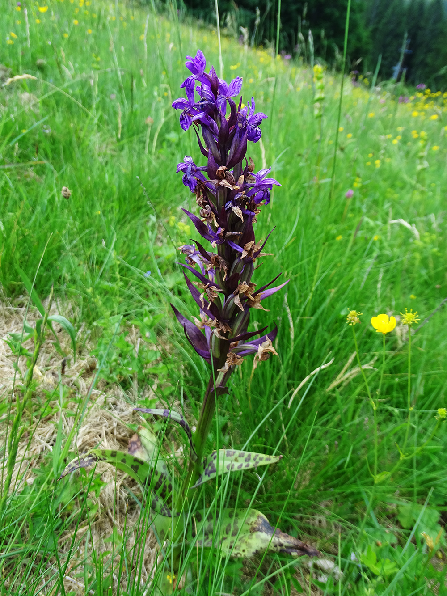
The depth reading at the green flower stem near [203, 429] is 8 inches.
